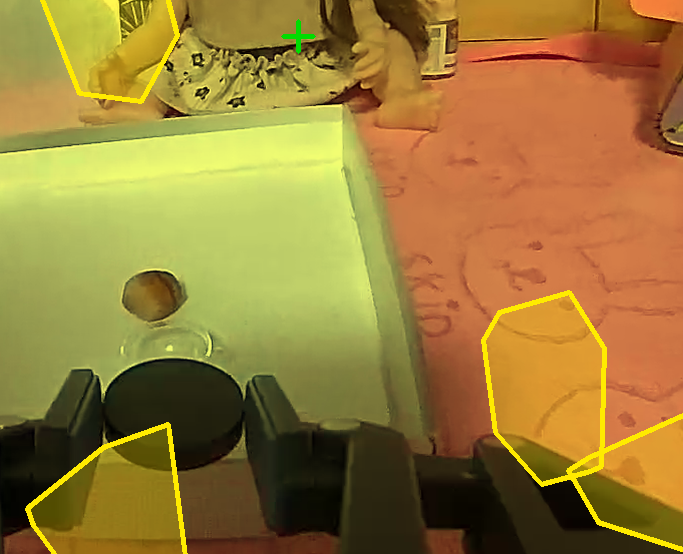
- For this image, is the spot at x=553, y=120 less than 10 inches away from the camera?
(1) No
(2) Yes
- 1
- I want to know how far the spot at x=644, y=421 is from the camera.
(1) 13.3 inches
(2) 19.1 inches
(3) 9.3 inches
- 3
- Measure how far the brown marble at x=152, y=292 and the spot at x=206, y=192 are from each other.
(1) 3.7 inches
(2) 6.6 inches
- 1
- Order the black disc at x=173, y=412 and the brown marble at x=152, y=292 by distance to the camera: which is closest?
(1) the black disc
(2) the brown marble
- 1
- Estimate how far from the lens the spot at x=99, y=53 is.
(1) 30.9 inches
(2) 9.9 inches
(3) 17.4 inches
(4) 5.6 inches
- 3
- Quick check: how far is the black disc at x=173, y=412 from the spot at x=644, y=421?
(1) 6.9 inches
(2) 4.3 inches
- 1
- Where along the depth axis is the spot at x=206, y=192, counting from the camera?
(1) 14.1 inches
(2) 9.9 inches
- 1
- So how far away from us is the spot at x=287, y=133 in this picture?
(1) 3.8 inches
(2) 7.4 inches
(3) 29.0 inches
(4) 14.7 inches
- 4
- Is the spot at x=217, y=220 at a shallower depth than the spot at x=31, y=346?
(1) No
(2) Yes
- 1
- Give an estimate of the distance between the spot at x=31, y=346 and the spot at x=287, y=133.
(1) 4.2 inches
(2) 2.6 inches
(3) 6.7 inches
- 3
